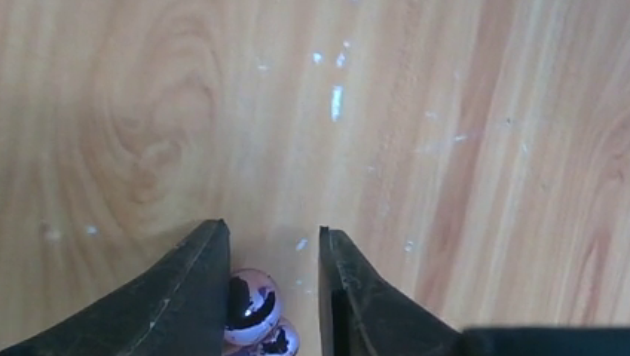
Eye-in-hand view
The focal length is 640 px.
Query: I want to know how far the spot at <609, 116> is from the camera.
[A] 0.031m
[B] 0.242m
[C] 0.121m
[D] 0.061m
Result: [B]
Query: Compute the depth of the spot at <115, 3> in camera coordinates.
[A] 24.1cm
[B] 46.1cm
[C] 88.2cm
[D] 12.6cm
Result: [D]
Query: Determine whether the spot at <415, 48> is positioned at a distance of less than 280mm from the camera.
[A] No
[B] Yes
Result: [B]
